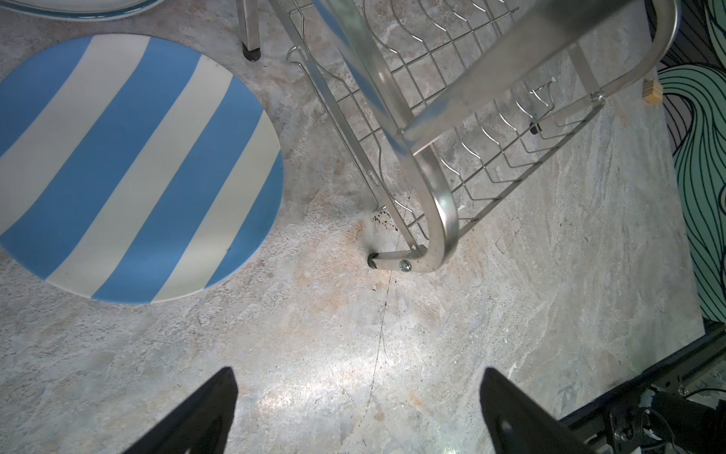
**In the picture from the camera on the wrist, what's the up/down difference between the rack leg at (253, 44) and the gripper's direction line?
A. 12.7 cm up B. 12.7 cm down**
A

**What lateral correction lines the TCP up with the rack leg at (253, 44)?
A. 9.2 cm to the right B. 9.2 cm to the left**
B

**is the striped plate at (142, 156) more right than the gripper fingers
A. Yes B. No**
B

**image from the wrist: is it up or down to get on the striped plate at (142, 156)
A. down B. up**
B

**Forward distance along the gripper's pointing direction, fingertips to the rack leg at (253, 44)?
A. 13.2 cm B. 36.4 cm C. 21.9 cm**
C

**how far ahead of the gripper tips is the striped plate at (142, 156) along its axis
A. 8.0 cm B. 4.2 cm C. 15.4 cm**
C

